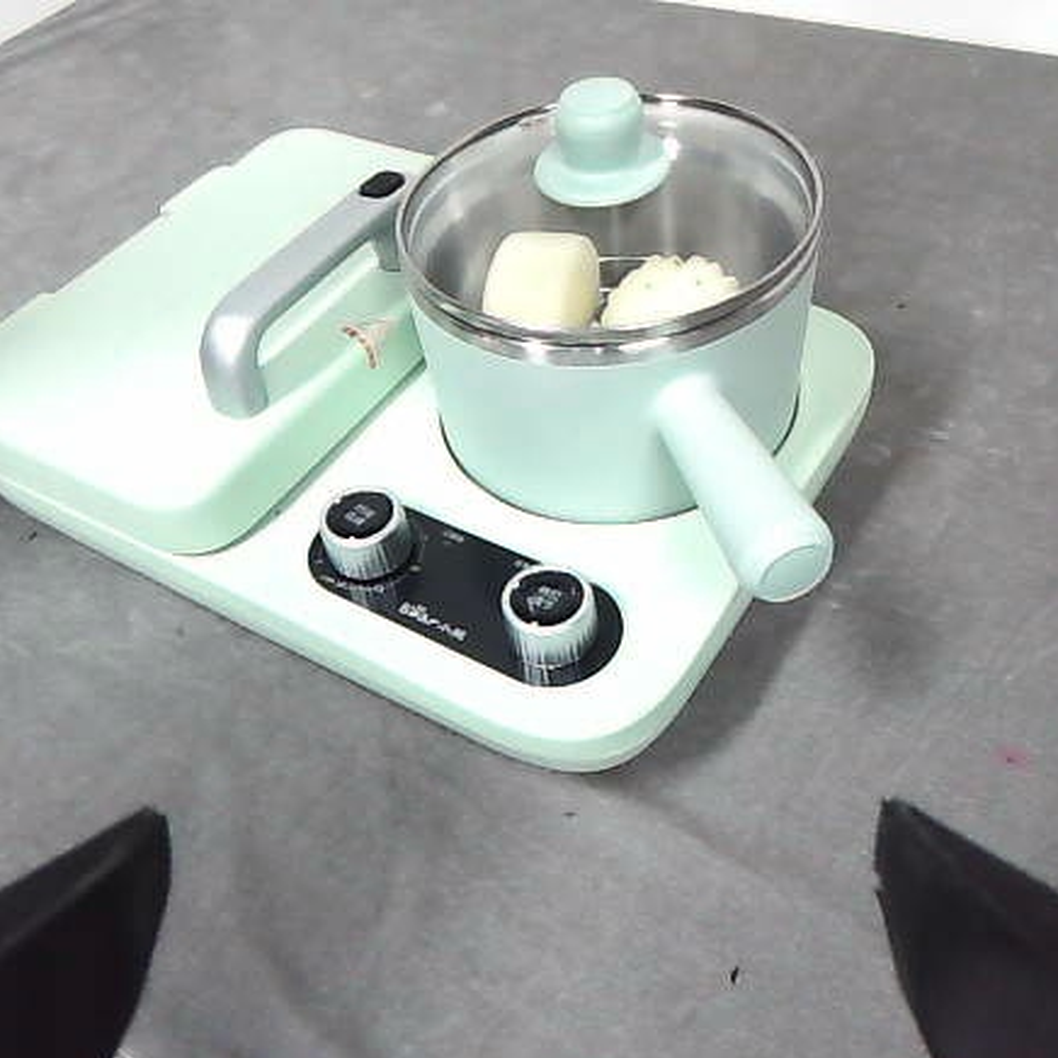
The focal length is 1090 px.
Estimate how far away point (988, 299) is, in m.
0.568
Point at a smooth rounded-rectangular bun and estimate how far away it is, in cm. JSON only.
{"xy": [544, 277], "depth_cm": 42.9}
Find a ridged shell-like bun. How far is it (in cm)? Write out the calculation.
Position in the image: (670, 289)
Endpoints: (603, 308), (722, 268)
Apparent span = sqrt((722 - 603)^2 + (308 - 268)^2) = 126 px
Actual span ≈ 4.8 cm
Depth = focal length * actual span / apparent span = 1090 * 4.8 / 126 = 41.5 cm
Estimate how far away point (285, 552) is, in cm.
43.5
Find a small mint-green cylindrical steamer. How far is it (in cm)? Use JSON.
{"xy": [612, 340], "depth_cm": 36.0}
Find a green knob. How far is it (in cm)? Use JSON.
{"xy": [600, 134], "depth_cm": 37.2}
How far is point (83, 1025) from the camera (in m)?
0.103
